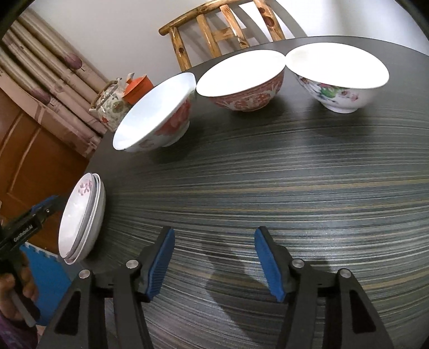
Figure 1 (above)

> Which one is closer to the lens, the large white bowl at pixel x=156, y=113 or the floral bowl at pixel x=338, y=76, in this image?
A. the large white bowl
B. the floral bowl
B
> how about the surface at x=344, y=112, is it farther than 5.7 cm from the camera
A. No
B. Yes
B
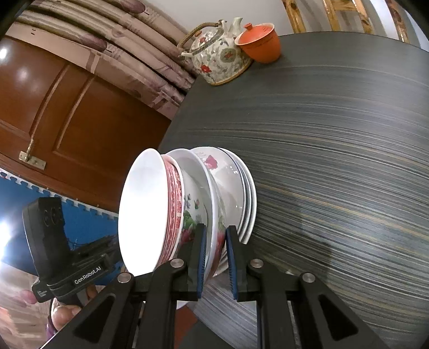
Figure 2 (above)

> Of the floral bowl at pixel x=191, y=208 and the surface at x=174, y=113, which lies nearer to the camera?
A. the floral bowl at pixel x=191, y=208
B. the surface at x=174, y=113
A
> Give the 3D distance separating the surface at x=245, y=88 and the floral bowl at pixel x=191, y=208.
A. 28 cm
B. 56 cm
A
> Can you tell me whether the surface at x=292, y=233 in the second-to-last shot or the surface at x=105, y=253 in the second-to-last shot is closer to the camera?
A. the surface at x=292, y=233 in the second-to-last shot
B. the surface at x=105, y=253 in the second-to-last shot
A
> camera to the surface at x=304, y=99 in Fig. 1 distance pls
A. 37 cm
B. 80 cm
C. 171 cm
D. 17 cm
D
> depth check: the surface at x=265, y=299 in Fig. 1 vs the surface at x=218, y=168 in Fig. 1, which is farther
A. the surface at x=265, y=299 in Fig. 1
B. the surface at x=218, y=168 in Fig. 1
B
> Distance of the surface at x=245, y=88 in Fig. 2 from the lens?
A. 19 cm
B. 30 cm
B
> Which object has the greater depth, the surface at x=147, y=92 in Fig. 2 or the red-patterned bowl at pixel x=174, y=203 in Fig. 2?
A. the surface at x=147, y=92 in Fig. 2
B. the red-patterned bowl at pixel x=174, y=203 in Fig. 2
A
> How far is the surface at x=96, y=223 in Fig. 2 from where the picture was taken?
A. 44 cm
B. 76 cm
B
